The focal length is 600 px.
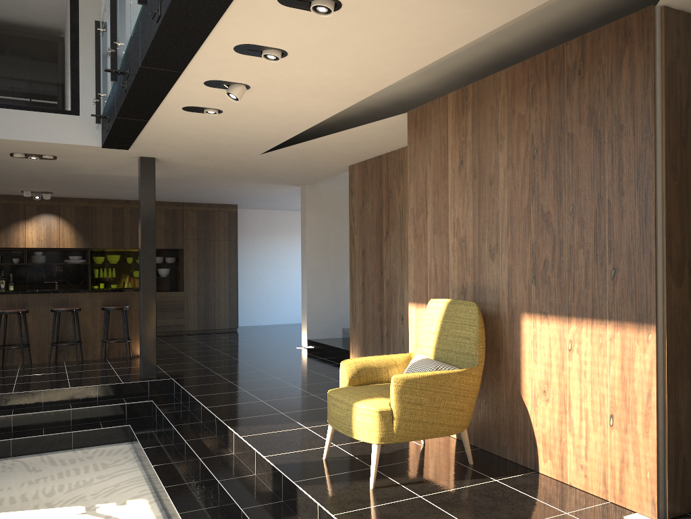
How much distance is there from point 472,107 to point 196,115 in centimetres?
243

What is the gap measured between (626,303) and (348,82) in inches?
96.6

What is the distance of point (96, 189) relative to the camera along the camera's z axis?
33.5ft

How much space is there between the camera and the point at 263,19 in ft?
10.7

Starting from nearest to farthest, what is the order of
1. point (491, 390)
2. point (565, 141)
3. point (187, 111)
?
point (565, 141) < point (491, 390) < point (187, 111)

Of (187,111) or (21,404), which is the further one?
(21,404)

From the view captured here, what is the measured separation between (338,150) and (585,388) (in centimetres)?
428

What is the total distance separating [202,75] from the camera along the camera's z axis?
4.21m

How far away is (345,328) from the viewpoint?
9956 millimetres

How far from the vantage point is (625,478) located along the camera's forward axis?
329 centimetres

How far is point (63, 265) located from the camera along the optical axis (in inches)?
472

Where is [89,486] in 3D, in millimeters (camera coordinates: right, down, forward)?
(-2217, 1895, 5180)

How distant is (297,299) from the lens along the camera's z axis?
1436 cm

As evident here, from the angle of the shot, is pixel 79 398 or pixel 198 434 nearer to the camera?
pixel 198 434

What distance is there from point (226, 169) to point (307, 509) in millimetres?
5694

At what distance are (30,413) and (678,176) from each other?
633 cm

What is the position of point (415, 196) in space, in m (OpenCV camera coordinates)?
(0.60, -0.61, 5.13)

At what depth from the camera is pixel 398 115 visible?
5387mm

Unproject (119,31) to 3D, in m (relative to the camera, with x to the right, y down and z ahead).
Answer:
(-1.72, -1.80, 4.55)

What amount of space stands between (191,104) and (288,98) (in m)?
0.83

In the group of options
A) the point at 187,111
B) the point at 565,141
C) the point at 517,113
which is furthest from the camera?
the point at 187,111

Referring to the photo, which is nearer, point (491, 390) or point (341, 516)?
point (341, 516)

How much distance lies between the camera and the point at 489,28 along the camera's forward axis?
3.42 metres
